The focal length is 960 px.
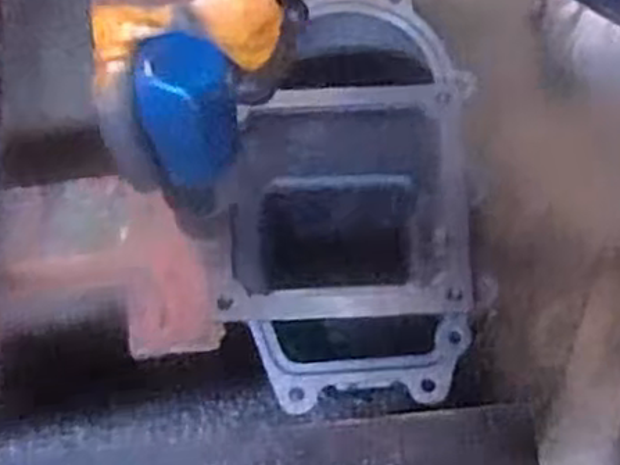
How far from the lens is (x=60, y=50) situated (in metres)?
0.812

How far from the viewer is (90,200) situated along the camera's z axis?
652 millimetres

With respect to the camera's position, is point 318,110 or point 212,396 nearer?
point 318,110

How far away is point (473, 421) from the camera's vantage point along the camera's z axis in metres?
0.570

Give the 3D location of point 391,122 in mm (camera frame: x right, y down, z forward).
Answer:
(52, -70, 613)

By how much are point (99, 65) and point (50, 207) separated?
0.902 ft

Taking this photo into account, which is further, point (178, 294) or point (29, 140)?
point (29, 140)

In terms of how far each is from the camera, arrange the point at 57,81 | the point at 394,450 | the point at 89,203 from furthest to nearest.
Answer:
the point at 57,81, the point at 89,203, the point at 394,450

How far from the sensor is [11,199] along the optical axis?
0.649 meters

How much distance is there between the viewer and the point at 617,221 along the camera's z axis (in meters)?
0.726

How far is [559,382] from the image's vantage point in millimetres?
710

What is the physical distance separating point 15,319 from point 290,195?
0.822 feet

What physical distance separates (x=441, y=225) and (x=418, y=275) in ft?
0.114

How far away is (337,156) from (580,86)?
230 millimetres

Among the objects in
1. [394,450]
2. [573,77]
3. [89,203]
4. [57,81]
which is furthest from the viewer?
[57,81]

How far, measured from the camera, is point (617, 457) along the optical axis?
2.254 ft

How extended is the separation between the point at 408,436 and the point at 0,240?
295mm

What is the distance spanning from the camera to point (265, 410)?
704 mm

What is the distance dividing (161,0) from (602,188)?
461 millimetres

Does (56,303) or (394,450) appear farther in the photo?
(56,303)

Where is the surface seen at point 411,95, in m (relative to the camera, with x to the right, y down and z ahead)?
(0.065, -0.088, 0.615)

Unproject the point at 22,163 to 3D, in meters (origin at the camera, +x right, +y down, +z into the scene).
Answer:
(-0.231, -0.056, 0.795)

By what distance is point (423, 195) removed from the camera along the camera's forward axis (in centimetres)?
60.8
